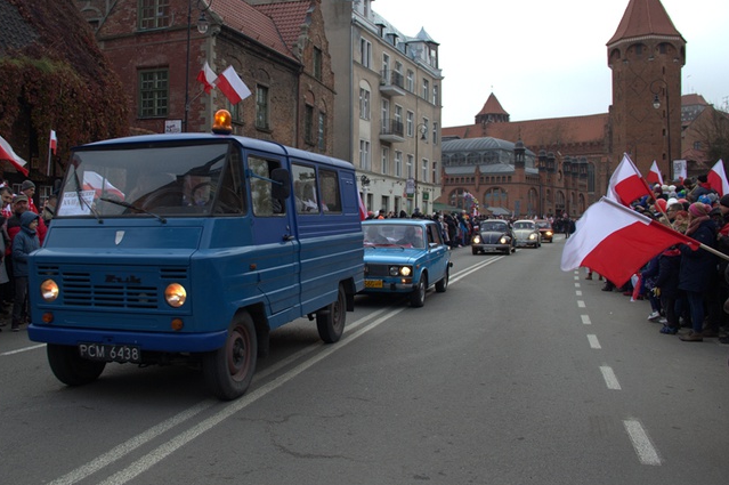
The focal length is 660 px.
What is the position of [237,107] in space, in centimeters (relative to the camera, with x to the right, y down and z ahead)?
(-524, -557, 2704)

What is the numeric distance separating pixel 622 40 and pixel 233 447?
84258 mm

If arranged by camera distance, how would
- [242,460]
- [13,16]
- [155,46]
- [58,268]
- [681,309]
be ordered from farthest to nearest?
[155,46]
[13,16]
[681,309]
[58,268]
[242,460]

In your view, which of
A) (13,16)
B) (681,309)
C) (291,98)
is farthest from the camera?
(291,98)

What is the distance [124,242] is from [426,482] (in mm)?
3285

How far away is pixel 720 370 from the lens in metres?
8.16

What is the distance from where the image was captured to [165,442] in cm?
490

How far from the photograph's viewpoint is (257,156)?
21.9 feet

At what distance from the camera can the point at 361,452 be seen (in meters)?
4.83

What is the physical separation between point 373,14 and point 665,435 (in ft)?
158

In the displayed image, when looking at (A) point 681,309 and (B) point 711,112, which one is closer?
(A) point 681,309

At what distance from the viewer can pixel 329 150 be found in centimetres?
3639

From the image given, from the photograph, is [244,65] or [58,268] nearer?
[58,268]

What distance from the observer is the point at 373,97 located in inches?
1783

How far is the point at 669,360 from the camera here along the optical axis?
28.5ft

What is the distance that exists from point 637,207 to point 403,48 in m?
42.5

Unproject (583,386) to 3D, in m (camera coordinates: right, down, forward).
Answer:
(2.31, 1.52, 7.08)

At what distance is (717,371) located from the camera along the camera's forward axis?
808cm

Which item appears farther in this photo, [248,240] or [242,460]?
[248,240]

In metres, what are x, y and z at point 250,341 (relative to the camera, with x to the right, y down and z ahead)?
(-1.10, 0.96, 6.32)

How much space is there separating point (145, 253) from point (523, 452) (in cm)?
342

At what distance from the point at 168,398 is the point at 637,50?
82.9 meters

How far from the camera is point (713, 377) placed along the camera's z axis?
25.5ft
